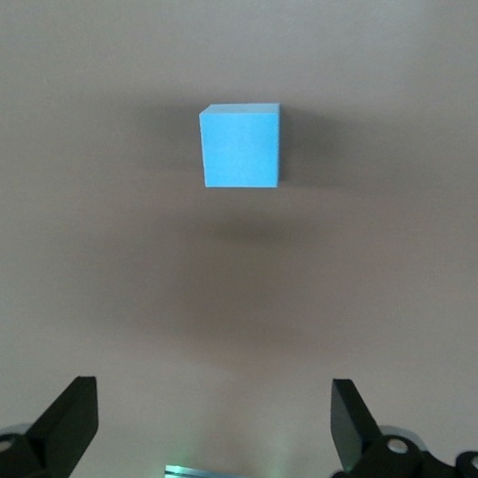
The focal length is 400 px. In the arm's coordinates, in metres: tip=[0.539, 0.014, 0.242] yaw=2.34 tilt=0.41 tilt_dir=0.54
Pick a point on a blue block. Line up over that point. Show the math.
Blue block: at (239, 131)
Going straight down, the gripper lands at: (254, 178)
Offset right in the image ≈ -0.008 m
Offset up in the image ≈ 0.061 m
Image right, in the arm's axes = (cos(yaw), sin(yaw)) = (cos(2.34), sin(2.34)) = (-0.696, 0.718)
Image up, in the arm's axes = (-sin(yaw), cos(yaw)) = (-0.718, -0.696)
Move = offset right × image right + offset up × image up = -0.008 × (-0.696, 0.718) + 0.061 × (-0.718, -0.696) = (-0.038, -0.048) m
New position = tip + move = (0.539, 0.014) + (-0.038, -0.048) = (0.501, -0.034) m
Length of the move = √((-0.038)² + (-0.048)²) = 0.061 m
Lined up to begin with (within 0.02 m)? 0.061 ≥ 0.02, so no
